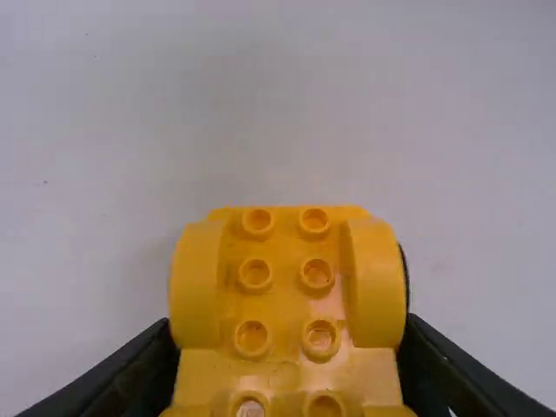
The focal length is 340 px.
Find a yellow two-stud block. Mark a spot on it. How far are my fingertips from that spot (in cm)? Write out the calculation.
Where the fingertips would meet: pixel (287, 334), depth ~ 9.5 cm
Yellow two-stud block: pixel (287, 295), depth ~ 8.5 cm
Forward = object depth - fingertip depth = 8.5 - 9.5 = -1.0 cm
Right of the fingertips ~ 0.0 cm
Down from the fingertips ~ -1.3 cm
Distance = sqrt(forward**2 + right**2 + down**2) = sqrt((-1.0)**2 + 0.0**2 + (-1.3)**2) = 1.6 cm
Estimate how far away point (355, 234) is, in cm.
8.6
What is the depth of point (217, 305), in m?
0.078
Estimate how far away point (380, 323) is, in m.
0.079
